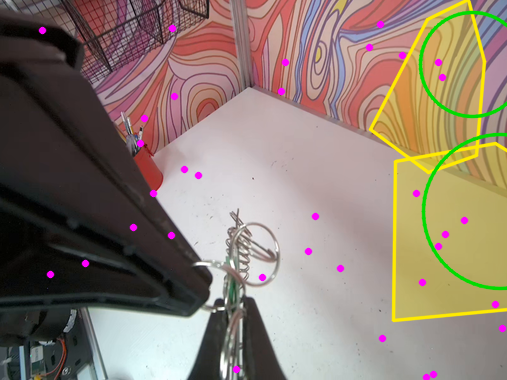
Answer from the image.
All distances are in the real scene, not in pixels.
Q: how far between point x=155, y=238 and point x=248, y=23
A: It comes to 79.1 cm.
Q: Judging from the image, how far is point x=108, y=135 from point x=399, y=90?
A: I get 59.5 cm.
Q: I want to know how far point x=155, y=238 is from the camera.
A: It's about 6.1 cm away.
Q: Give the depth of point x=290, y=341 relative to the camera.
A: Roughly 33.7 cm from the viewpoint.
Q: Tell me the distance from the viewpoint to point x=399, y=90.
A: About 50.0 cm.
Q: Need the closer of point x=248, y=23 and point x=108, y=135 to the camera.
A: point x=108, y=135
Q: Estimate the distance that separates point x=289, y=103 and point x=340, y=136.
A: Around 21.0 cm.
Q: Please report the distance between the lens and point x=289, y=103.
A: Point x=289, y=103 sits about 70.2 cm away.
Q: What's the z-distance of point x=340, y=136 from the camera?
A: Looks like 58.1 cm.
